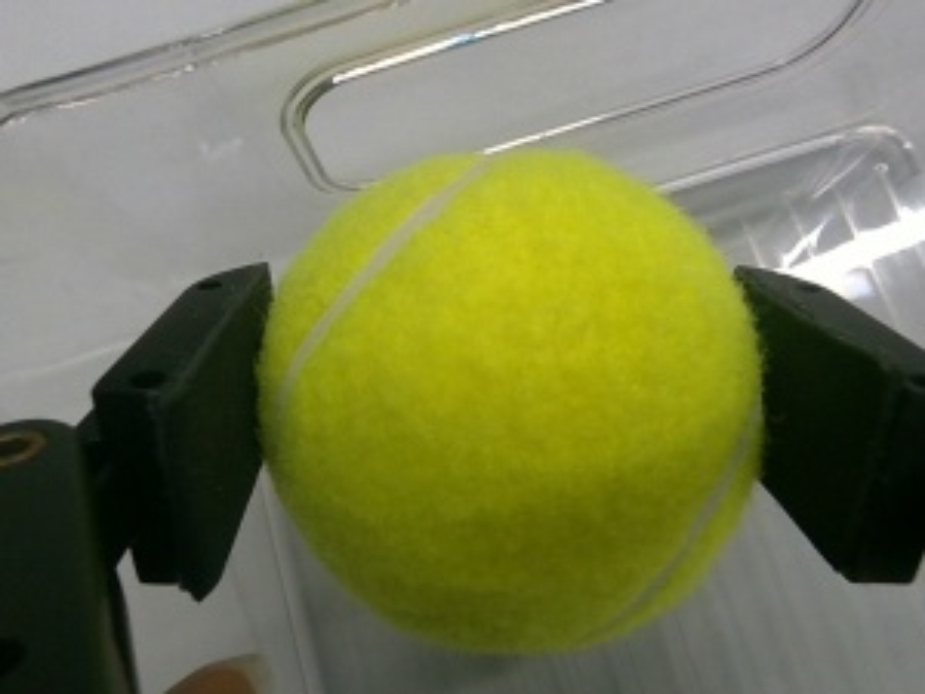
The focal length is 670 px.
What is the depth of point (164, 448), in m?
0.075
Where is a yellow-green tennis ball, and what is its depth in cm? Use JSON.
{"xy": [507, 368], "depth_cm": 7.8}
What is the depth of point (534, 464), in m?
0.078
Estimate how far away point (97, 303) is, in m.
0.146
